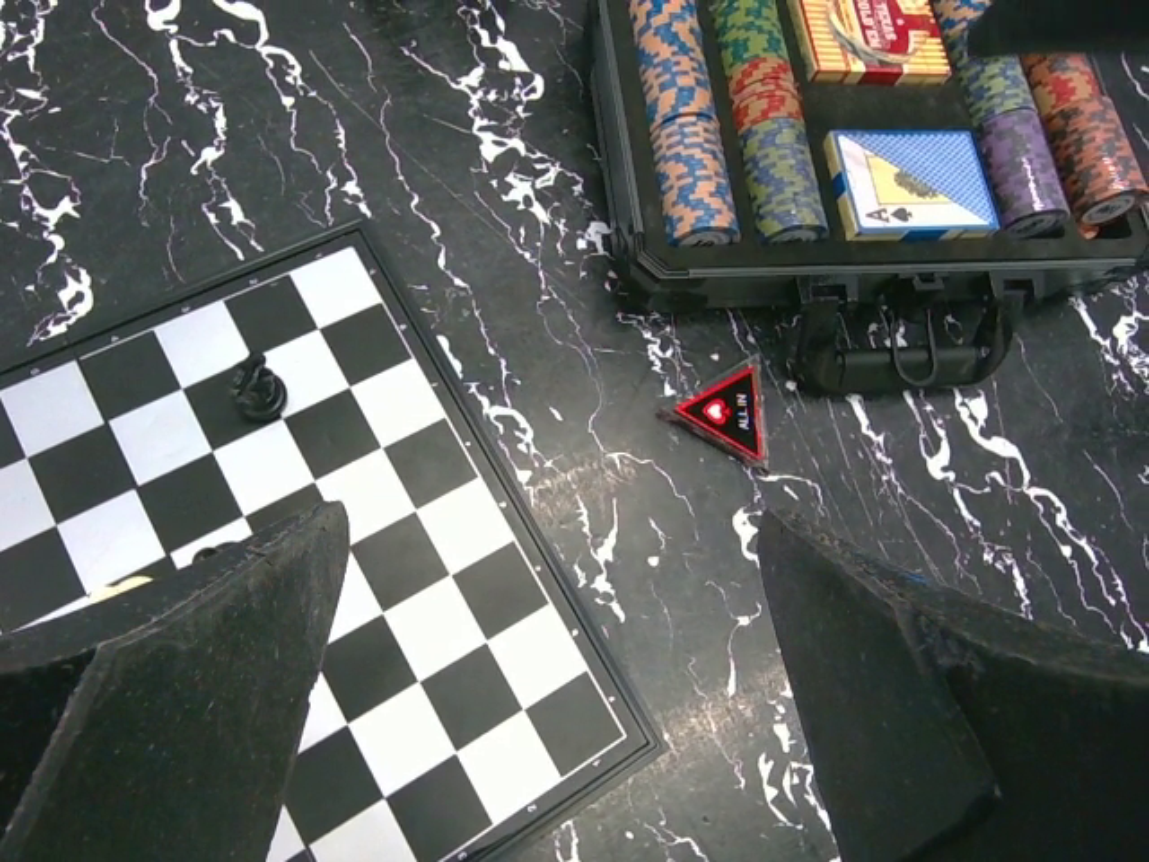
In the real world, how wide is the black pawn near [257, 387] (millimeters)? about 24 mm
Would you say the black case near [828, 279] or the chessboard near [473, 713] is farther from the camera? the black case
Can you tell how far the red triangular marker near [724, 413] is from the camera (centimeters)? about 39.8 cm
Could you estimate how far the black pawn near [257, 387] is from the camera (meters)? about 0.326 m
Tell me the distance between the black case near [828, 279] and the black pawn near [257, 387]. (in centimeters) about 29.8 cm
